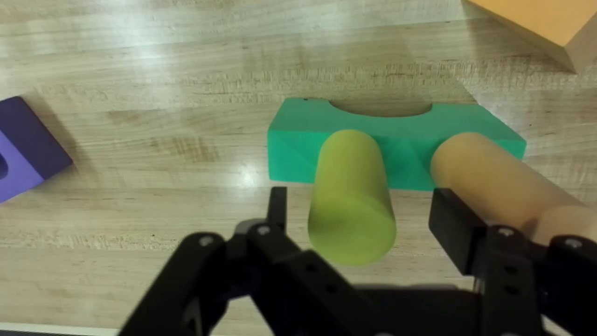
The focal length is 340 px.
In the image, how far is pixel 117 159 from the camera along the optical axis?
32.6cm

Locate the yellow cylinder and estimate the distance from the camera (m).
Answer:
(352, 196), 0.145 m

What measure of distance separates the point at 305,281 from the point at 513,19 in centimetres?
21.2

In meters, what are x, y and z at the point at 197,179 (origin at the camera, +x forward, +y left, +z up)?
(0.324, 0.096, -0.010)

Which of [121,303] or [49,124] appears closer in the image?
[49,124]

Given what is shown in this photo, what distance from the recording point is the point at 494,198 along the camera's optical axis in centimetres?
14.5

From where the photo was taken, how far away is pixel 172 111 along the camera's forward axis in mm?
296

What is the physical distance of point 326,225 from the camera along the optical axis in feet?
0.483

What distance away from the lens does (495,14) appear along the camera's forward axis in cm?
21.6

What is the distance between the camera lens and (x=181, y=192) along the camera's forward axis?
33.3 cm

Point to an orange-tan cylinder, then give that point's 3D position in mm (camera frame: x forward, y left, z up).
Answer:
(494, 179), at (151, -86, -5)

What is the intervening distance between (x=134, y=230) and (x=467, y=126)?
0.331 metres

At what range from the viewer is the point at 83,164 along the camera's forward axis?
33.4 cm

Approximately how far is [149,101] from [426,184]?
0.233 meters

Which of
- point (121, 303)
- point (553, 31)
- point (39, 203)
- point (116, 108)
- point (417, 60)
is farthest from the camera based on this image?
point (121, 303)

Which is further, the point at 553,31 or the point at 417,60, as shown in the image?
the point at 417,60

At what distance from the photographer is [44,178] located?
30.3 centimetres

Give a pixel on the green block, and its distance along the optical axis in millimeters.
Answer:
(298,154), 215 millimeters

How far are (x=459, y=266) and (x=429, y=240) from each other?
195mm

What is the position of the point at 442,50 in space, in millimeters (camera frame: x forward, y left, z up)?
(247, -104, 85)
